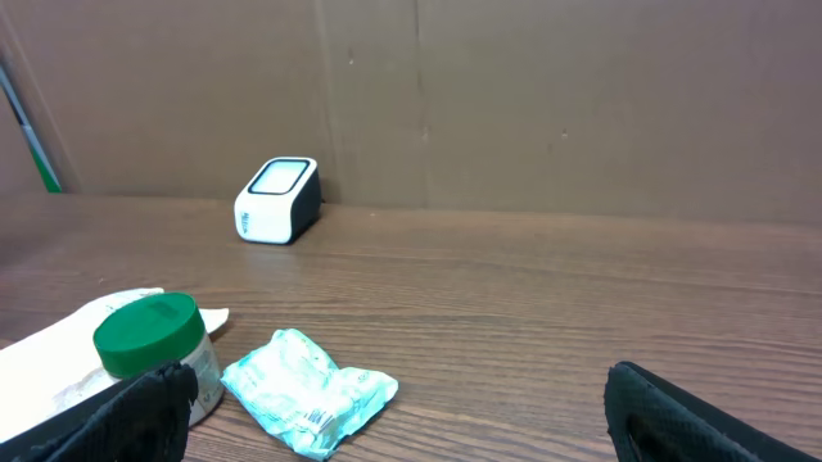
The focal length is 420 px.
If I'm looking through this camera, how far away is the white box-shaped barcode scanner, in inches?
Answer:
21.9
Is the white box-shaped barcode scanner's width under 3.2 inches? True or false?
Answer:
false
